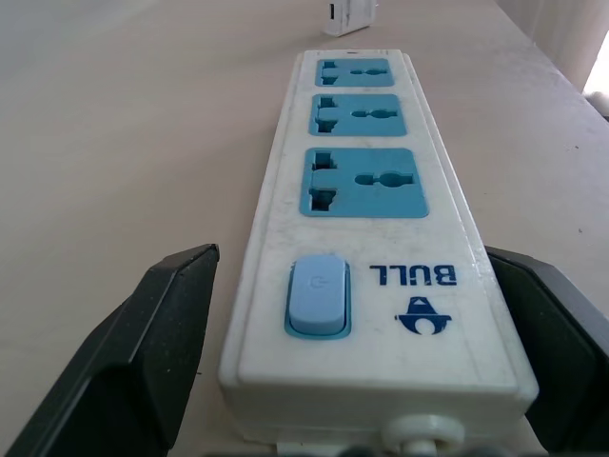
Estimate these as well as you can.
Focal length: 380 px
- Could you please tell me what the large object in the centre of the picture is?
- It is a white power strip with blue sockets and a blue switch.
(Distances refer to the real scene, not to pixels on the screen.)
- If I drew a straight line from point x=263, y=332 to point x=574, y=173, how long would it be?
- 16.2cm
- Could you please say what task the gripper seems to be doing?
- The gripper seems to be positioned around a power strip, perhaps to grasp it.
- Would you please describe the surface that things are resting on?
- They are resting on a flat, plain, light-coloured surface.
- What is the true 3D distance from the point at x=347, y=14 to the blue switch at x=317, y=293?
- 28.4cm
